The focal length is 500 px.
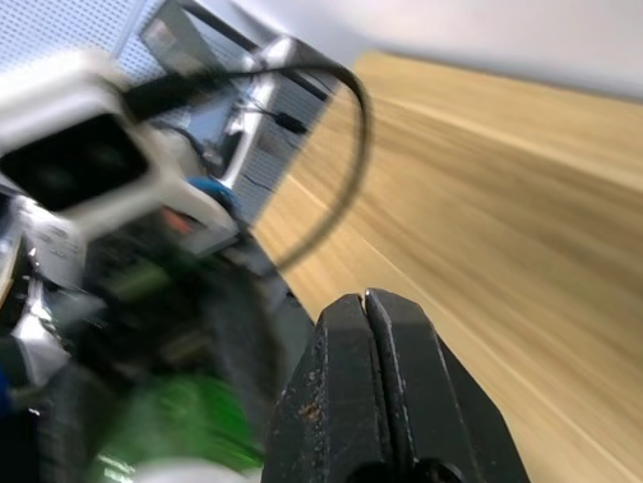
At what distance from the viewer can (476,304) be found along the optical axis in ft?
1.199

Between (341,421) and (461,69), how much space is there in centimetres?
49.9

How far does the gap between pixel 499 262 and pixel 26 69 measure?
31.3 centimetres

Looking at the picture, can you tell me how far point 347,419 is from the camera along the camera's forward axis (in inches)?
2.46

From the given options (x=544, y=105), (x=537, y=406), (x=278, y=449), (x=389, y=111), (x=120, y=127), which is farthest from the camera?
(x=389, y=111)

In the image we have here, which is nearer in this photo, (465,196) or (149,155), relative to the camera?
(149,155)

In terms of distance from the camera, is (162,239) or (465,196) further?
(465,196)

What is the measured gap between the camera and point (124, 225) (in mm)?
174

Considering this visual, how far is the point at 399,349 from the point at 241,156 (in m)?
0.917

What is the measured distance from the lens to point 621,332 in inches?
11.02

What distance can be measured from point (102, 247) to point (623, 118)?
0.333m

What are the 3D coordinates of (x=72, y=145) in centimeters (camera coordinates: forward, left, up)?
(15.1, 7.6, 2.9)

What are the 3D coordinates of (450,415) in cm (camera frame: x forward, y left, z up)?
(6.3, -1.7, -2.2)

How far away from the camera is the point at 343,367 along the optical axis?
71 millimetres

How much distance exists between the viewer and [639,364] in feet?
0.870

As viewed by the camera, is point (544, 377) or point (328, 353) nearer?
point (328, 353)

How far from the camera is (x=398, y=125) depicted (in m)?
0.529

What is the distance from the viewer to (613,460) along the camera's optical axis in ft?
0.840

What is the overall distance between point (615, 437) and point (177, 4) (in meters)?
1.071

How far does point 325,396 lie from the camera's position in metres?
0.066

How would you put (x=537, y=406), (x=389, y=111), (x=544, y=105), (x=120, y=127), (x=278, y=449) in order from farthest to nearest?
(x=389, y=111) → (x=544, y=105) → (x=537, y=406) → (x=120, y=127) → (x=278, y=449)

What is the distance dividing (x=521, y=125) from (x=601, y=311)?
173 mm

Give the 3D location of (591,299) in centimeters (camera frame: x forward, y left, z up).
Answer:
(30.2, -16.5, -3.6)
